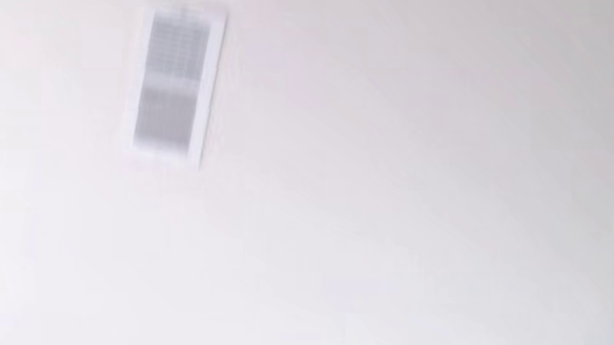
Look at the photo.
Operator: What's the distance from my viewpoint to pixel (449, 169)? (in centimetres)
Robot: 74.1
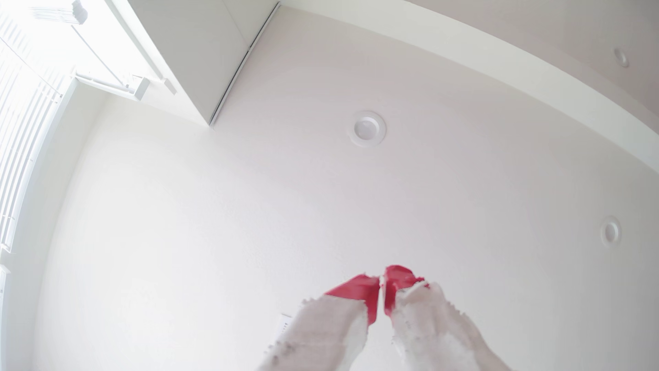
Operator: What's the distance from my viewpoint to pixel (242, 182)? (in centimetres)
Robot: 62.7
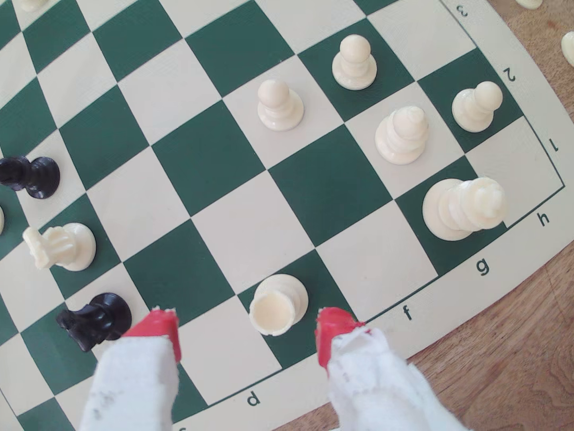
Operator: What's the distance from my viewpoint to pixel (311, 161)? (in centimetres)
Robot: 20.0
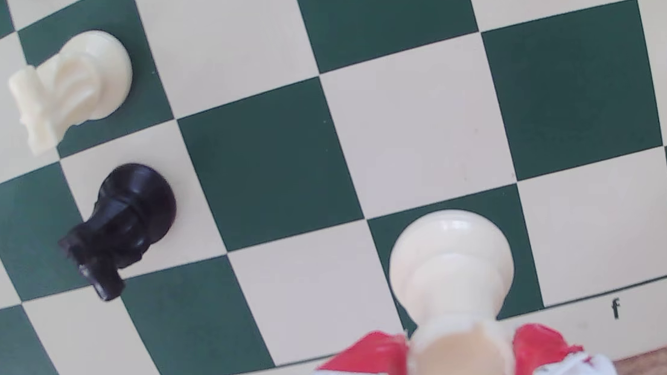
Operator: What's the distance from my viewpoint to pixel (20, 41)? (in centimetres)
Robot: 17.3
